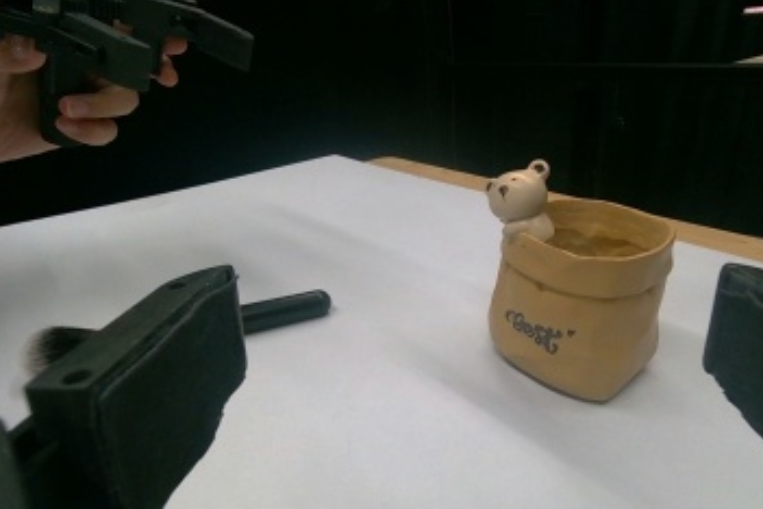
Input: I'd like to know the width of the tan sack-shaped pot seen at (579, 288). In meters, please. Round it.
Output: 0.07m, roughly.
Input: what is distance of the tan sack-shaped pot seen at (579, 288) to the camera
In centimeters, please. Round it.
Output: It's about 20cm away.
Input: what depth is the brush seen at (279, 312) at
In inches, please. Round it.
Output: 12in or so.
